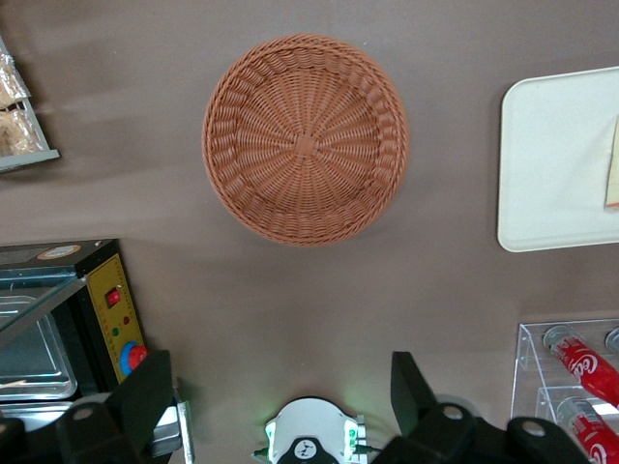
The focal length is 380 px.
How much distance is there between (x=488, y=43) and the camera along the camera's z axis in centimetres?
52.0

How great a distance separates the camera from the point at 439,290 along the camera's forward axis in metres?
0.652

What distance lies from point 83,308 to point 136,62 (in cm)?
37.6

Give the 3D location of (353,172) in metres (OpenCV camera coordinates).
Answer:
(0.064, -0.099, 0.578)

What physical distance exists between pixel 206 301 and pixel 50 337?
248mm

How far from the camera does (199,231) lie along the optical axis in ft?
2.101

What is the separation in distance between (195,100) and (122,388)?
0.530 meters

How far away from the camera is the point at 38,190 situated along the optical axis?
63.1 centimetres

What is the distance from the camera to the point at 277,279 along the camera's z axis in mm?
663

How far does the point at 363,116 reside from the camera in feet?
1.803

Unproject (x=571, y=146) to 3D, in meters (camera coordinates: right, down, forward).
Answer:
(0.388, -0.136, 0.558)

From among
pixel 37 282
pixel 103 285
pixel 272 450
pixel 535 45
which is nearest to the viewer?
pixel 535 45

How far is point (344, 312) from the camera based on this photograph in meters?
0.677

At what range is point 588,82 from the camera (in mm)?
528

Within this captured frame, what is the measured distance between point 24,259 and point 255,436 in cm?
55.0

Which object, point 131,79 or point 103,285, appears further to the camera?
point 103,285

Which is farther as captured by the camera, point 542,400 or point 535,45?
point 542,400
